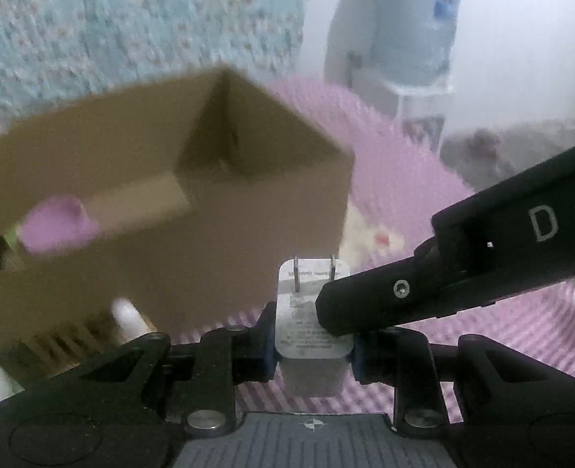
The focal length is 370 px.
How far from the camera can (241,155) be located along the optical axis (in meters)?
0.379

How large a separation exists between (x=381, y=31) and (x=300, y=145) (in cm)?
94.4

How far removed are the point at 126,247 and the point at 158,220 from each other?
22 millimetres

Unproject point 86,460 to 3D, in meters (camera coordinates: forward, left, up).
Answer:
(0.047, 0.035, -0.038)

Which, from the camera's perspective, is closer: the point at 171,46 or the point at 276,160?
the point at 276,160

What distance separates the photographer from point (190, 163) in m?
0.397

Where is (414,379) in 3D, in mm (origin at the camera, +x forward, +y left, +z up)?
(76, -28, -33)

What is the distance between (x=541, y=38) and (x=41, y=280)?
2.078 m

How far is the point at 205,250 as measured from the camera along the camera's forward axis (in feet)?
0.679

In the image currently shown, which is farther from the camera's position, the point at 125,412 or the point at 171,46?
the point at 171,46

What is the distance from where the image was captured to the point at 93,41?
755mm

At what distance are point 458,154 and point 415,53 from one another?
2.071ft

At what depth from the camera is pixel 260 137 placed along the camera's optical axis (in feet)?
1.048

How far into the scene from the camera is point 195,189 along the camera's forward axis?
14.33 inches

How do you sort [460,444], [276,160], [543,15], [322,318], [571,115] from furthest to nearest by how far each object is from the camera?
[571,115]
[543,15]
[276,160]
[322,318]
[460,444]

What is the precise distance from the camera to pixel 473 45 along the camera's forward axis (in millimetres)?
1221

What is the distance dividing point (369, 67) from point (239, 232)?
105.9 centimetres

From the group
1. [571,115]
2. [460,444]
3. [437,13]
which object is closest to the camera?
[460,444]

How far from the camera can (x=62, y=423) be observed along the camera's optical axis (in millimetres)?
53

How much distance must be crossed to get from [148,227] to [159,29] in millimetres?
870

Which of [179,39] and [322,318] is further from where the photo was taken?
[179,39]

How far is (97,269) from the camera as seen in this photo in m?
0.175

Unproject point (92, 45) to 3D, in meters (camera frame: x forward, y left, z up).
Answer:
(0.761, 0.513, 0.474)
